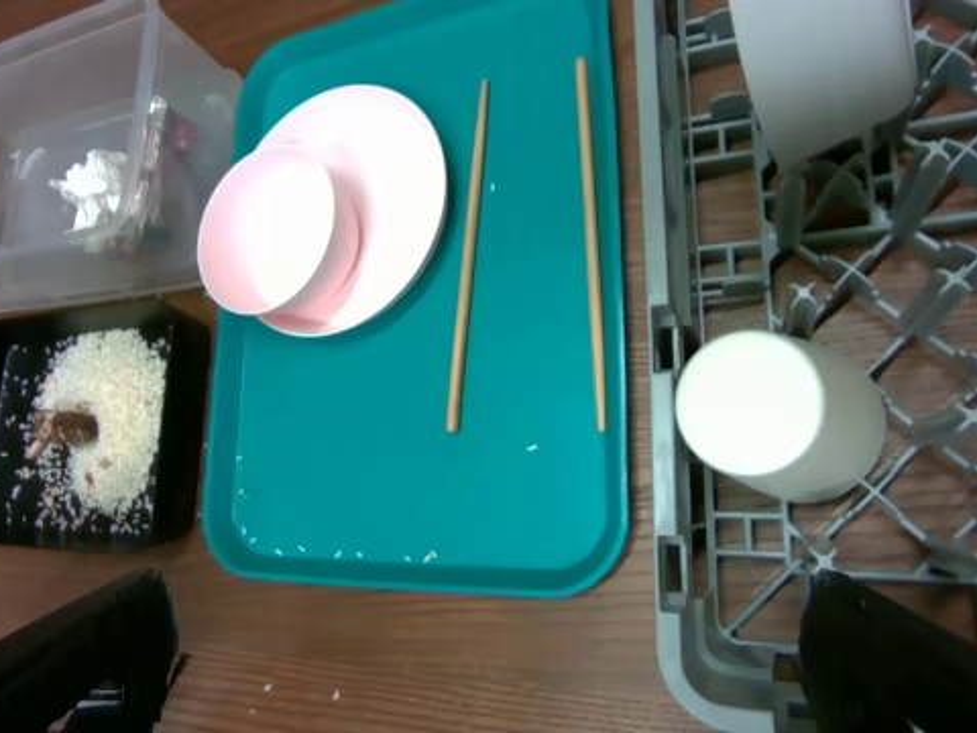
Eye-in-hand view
1. Relative to the gripper, how far over to the left or right is the white cup at (827, 49)? (in centimeters)
11.0 right
2. Tell me the horizontal and vertical moves to align the end effector with the pale pink plate at (357, 125). (in centimeters)
9.5 left and 3.0 up
3. How far is the fingertip position from the dish rack at (935, 253)? (in centimeters) Just the number.
32.4
4. Let me know the depth of the white cup at (827, 49). (in centimeters) Just the number.
21.2
